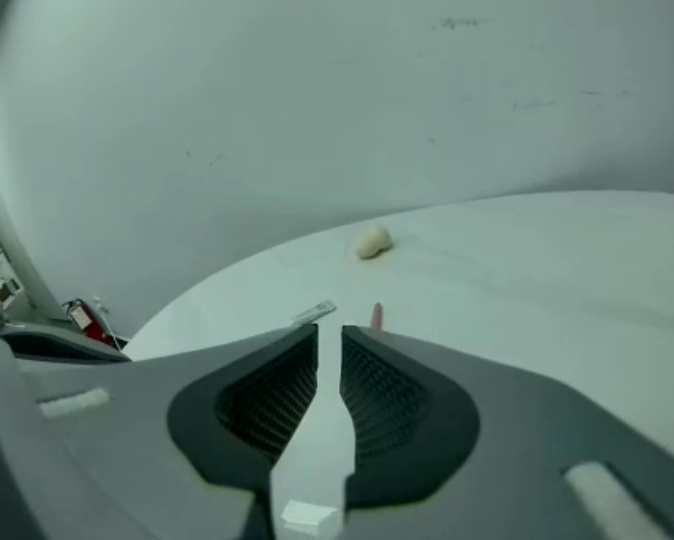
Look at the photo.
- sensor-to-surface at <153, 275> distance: 74.5 centimetres
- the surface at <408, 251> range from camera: 34.0 centimetres
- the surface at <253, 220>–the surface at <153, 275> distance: 53.7 centimetres
